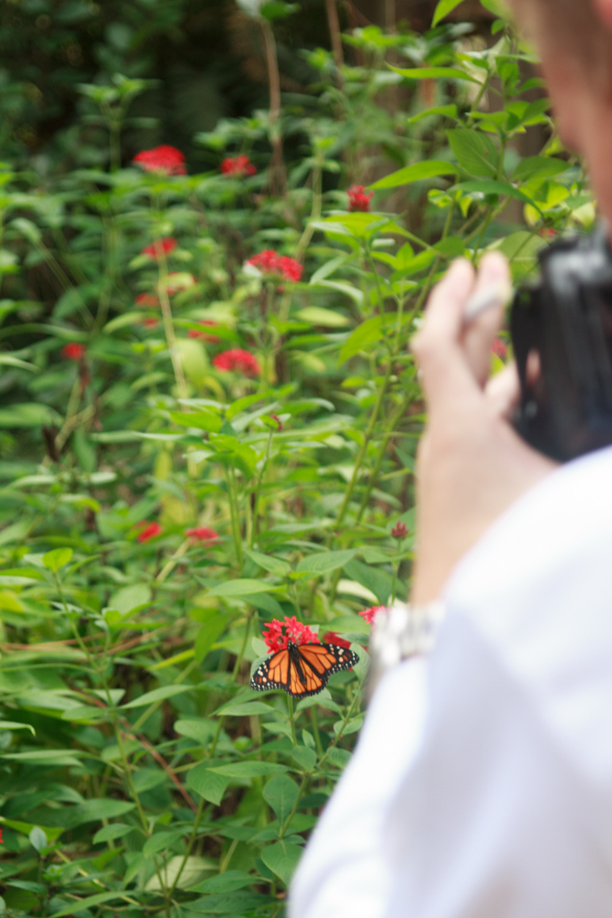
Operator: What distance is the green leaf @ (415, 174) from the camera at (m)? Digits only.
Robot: 0.978
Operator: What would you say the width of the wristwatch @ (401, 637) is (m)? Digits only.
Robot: 0.033
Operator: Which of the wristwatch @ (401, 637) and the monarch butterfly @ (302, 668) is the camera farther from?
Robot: monarch butterfly
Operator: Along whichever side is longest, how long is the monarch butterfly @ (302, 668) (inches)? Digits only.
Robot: 3.5
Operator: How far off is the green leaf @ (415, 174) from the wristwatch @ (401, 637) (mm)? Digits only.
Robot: 518
